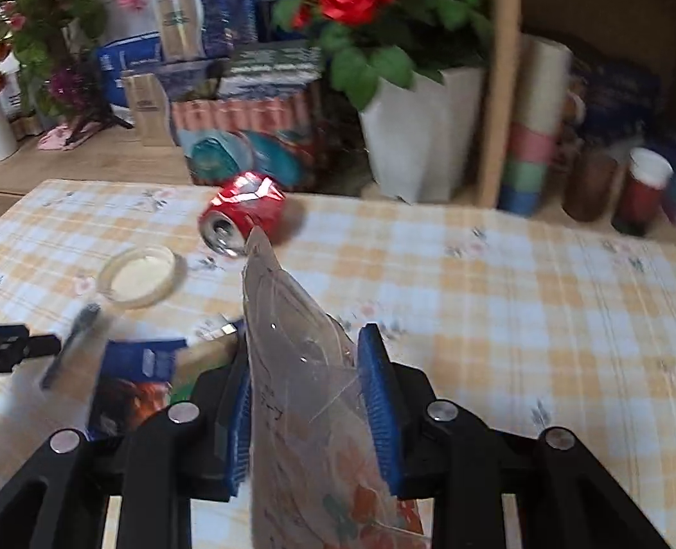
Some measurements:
Give the depth of the spot at pixel (310, 67) relative to the camera. Report lengths in millimetres. Return JSON.

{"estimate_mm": 540}

Tell me the distance from the camera to the spot at pixel (321, 252). Report lengths in millimetres. Return JSON.

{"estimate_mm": 414}

So how far away from us is the spot at pixel (234, 408) in this picture? Report lengths in millimetres. Return JSON.

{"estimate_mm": 82}

Please tell me the depth of the spot at pixel (150, 349) as seen from the camera. Report lengths in millimetres. Return JSON.

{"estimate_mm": 290}

depth from camera for the spot at pixel (464, 379)
Report lengths in millimetres. Return JSON.

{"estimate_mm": 294}

